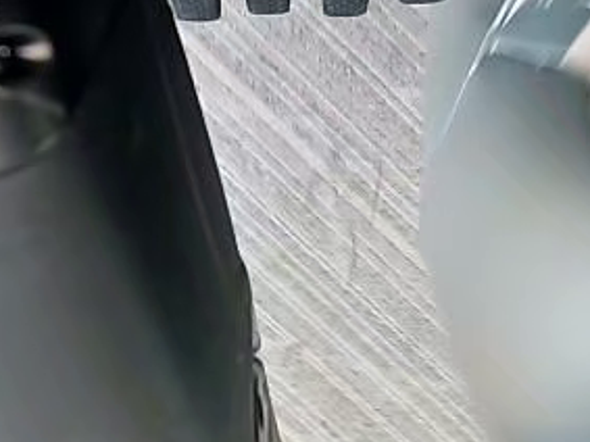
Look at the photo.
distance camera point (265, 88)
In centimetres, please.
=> 70.1
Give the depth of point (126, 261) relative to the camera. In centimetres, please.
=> 5.6
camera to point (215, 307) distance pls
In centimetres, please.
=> 7.1
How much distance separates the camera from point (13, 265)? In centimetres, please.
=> 5.1
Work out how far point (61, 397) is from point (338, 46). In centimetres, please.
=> 64.1
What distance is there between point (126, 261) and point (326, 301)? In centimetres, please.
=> 77.5
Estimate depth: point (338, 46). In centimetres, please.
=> 66.3
